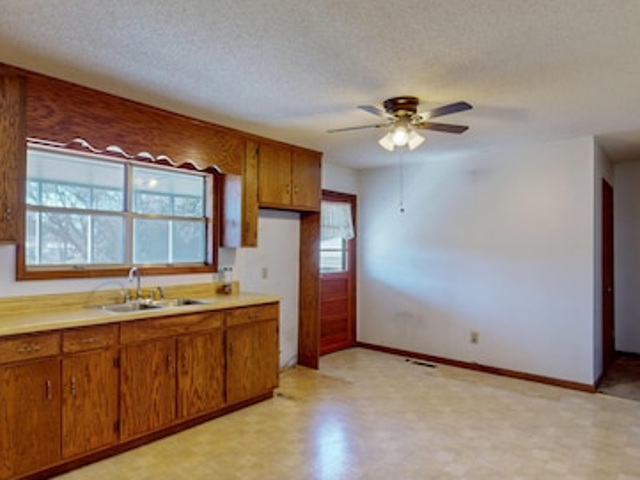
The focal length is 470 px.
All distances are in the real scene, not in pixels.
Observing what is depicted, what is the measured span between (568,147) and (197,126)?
3.37m

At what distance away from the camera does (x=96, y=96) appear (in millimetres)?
3018

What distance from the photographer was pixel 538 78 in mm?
2876

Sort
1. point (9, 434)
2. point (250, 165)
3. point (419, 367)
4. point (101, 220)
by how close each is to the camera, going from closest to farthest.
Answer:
point (9, 434) → point (101, 220) → point (250, 165) → point (419, 367)

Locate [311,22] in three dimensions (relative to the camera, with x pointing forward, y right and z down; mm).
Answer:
(2137, -48, -989)

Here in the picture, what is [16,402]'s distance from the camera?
2.38 meters

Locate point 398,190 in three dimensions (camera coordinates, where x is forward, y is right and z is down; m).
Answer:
(5.74, 0.92, -0.60)

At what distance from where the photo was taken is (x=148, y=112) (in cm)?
333

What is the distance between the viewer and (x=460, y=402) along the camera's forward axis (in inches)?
157

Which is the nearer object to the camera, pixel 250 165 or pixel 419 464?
pixel 419 464

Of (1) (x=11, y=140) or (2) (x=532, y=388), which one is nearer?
(1) (x=11, y=140)

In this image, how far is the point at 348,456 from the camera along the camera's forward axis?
9.71 ft

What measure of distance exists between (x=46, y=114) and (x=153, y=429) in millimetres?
2133

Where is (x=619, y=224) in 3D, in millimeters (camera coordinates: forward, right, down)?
(5779, 3522, -183)

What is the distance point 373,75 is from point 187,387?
2.42 meters

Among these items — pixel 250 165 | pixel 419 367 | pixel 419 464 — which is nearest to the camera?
pixel 419 464

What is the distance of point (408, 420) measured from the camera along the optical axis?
140 inches

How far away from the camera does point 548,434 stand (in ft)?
11.1

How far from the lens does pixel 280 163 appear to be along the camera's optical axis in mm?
4499

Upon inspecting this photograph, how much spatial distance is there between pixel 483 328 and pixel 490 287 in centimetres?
44

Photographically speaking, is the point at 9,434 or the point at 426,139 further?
the point at 426,139

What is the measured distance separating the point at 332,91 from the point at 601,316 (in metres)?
3.62

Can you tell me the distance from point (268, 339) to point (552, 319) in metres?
2.73
